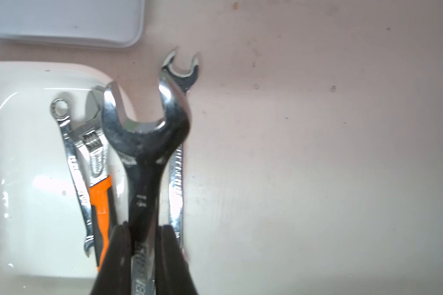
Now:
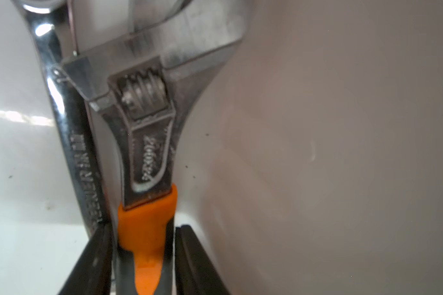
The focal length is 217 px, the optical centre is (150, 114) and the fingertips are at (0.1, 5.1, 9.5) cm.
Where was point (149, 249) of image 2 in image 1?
[102, 204]
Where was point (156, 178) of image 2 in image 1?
[102, 173]
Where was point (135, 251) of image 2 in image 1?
[96, 205]
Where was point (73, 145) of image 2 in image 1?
[71, 160]
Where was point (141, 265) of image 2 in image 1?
[99, 212]
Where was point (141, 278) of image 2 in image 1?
[100, 220]
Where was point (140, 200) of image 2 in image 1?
[96, 182]
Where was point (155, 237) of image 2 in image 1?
[103, 198]
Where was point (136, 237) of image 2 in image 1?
[96, 199]
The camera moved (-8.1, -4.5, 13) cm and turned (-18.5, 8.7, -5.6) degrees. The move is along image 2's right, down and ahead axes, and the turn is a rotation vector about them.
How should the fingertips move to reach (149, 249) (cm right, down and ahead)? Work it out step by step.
In image 1: (102, 204)
Lens distortion: small
Without the rotation = (102, 204) rotated by (18.5, -8.7, 5.6) degrees = (66, 125)
Shift in y = 125 - 249 = -124 px
Pixels from centre = 125 - 114 = 11 px
Depth = (focal length * move down - pixels from centre * move ahead) / shift = (217 * (-4.5) - 11 * 13) / (-124) = (-976.5 - 143) / (-124) = -1119.5 / (-124) = 9.0 cm
Right of the camera ~ 0.0 cm
Down from the camera ~ 5.3 cm
From the fingertips = (right, down, depth) - fingertips = (0.0, 5.3, 9.0) - (0.1, 5.1, 9.5) = (-0.1, 0.2, -0.5) cm
Between the fingers? yes
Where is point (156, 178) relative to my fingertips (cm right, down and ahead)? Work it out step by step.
In image 1: (102, 173)
Lens distortion: small
Without the rotation = (102, 173) rotated by (18.5, -8.7, 5.6) degrees = (66, 96)
Shift in x = 66 - 156 = -90 px
Pixels from centre = 66 - 150 = -84 px
Depth = (focal length * move right - pixels from centre * move ahead) / shift = (217 * (-8.1) - (-84) * 13) / (-90) = (-1757.7 - (-1092)) / (-90) = -665.7 / (-90) = 7.4 cm
Right of the camera ~ 0.2 cm
Down from the camera ~ 2.0 cm
From the fingertips = (right, down, depth) - fingertips = (0.2, 2.0, 7.4) - (0.1, 5.1, 9.5) = (0.1, -3.1, -2.1) cm
Between the fingers? no
